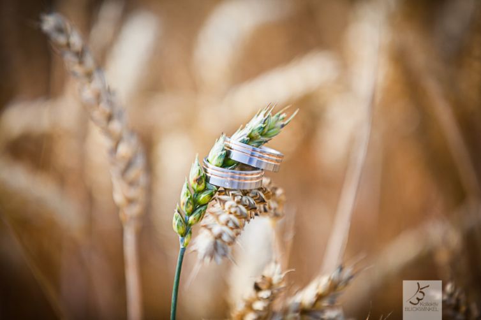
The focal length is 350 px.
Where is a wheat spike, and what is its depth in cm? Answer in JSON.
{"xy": [235, 218], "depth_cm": 12.6}
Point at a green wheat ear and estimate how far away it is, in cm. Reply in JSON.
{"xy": [252, 134], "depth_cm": 12.9}
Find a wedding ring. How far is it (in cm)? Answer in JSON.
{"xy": [233, 177], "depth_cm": 11.8}
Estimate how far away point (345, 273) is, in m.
0.153
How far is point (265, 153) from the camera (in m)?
0.127
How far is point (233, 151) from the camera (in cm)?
12.4
